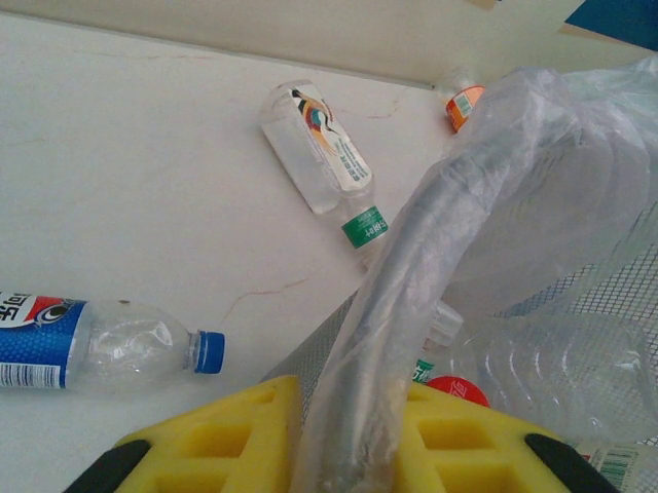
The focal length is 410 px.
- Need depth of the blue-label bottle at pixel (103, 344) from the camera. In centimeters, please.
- I'd say 25.8 cm.
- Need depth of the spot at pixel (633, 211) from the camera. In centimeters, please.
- I'd say 18.2 cm.
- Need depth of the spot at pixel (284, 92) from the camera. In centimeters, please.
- I'd say 38.5 cm.
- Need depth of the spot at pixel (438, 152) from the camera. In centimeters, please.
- I'd say 54.3 cm.
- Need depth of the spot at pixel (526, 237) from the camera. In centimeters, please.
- I'd say 20.6 cm.
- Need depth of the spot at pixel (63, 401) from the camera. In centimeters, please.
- I'd say 27.6 cm.
